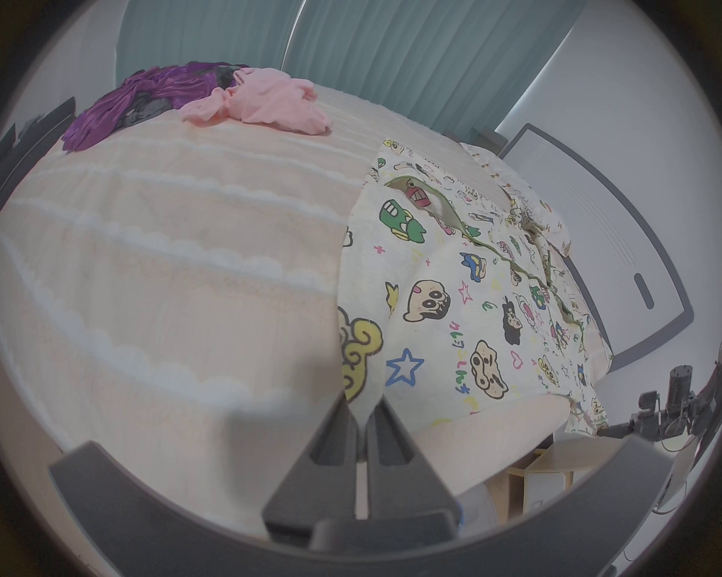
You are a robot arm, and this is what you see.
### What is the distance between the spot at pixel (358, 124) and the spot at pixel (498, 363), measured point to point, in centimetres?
54.3 cm

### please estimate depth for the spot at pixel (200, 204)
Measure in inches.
4.8 in

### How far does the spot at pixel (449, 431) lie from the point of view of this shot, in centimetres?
9.8 cm

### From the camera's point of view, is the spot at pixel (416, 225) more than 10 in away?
no

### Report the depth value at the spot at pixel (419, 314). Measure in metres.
0.132 m

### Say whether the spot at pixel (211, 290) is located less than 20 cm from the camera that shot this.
yes

